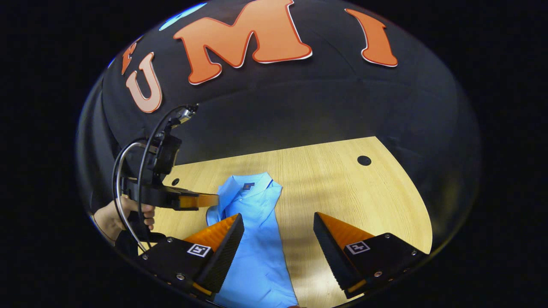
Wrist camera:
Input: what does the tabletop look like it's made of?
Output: it looks like light-coloured wood or a wood-grain laminate.
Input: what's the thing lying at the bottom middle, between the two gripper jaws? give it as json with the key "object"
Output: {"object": "light blue shirt"}
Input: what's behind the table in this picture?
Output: there's a dark wall with big orange letters on it.
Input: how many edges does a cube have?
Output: a cube has 12 edges.
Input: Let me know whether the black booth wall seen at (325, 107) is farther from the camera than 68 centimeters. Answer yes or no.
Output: no
